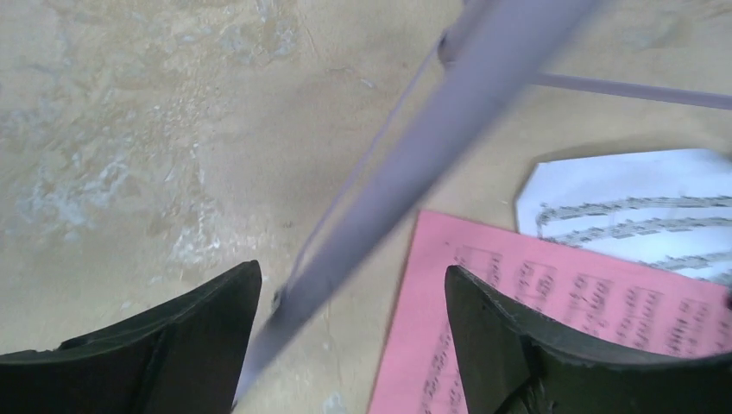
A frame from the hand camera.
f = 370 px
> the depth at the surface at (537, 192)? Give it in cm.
25
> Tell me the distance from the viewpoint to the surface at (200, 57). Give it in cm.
23
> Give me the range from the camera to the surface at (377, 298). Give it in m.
0.25
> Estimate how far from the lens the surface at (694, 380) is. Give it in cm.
4
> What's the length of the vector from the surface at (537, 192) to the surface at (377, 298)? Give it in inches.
5
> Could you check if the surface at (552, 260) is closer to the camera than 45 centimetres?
Yes
